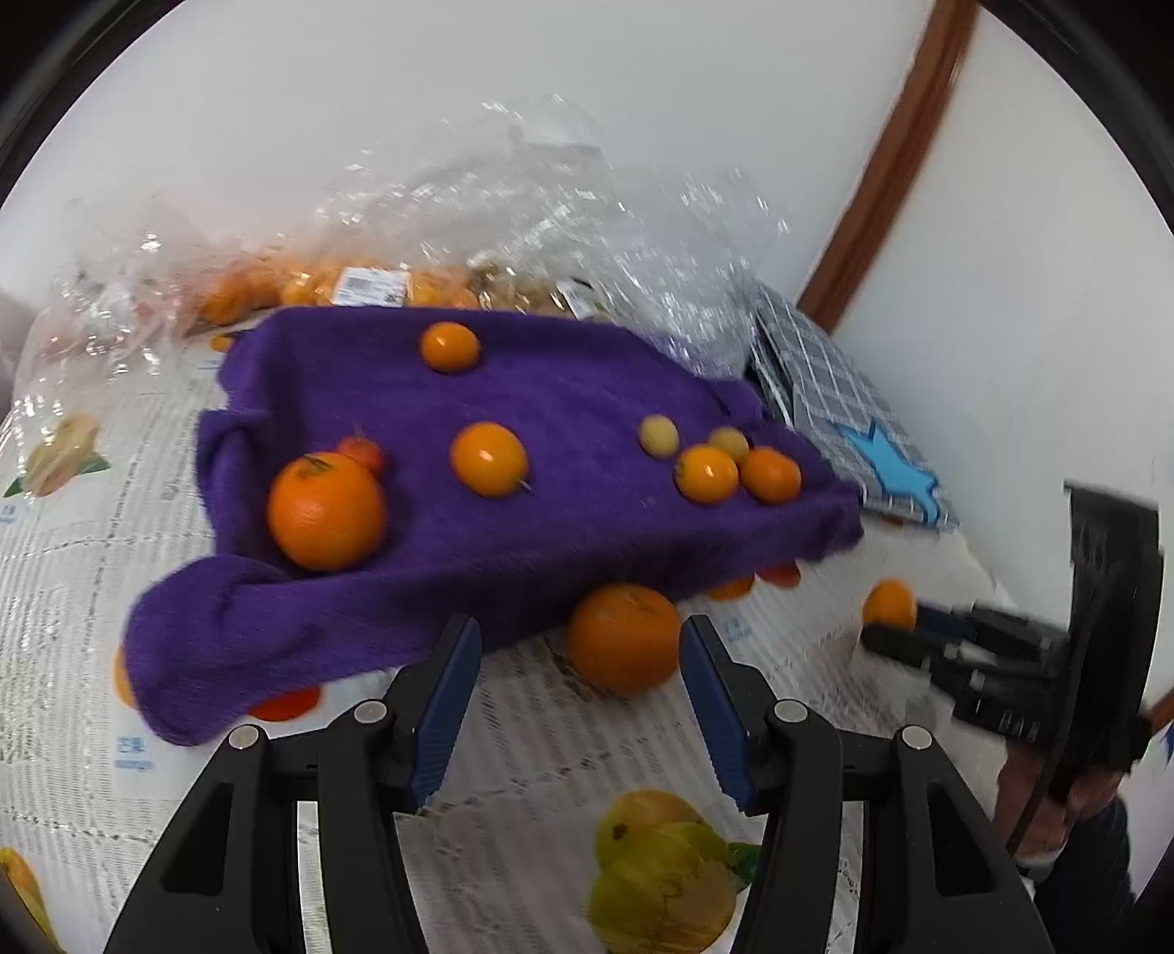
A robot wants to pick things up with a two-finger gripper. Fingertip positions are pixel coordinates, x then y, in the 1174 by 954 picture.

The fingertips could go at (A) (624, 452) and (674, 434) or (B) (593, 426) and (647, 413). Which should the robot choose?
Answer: A

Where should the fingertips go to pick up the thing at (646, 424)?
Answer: [[613, 437], [693, 453]]

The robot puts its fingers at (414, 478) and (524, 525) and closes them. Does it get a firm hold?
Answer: No

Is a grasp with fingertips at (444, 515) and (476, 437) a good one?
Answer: Yes

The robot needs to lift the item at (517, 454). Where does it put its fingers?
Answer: [[414, 466], [555, 492]]

